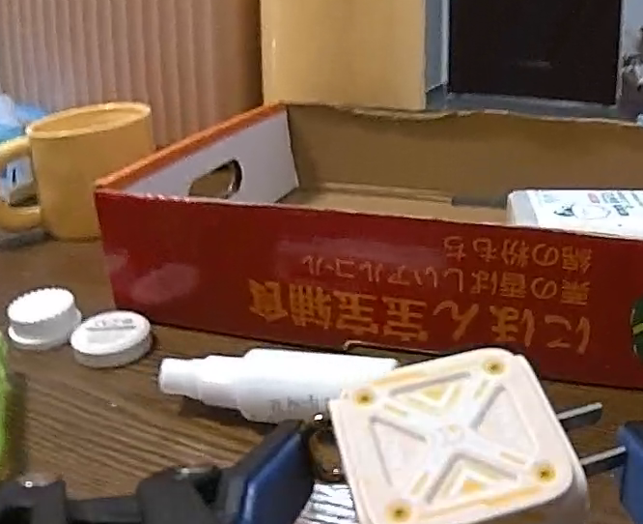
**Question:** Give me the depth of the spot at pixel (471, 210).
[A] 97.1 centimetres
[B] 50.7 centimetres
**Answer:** [B] 50.7 centimetres

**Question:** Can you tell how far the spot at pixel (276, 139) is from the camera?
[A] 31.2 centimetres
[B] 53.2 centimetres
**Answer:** [B] 53.2 centimetres

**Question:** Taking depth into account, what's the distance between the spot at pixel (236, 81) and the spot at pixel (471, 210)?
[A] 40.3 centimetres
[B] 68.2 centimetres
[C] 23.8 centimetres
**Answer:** [C] 23.8 centimetres

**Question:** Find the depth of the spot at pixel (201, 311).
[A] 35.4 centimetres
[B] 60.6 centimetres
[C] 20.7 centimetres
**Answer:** [A] 35.4 centimetres

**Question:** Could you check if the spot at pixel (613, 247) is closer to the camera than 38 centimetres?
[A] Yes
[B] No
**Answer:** [A] Yes

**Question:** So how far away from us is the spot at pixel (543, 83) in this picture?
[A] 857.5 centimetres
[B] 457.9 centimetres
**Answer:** [B] 457.9 centimetres

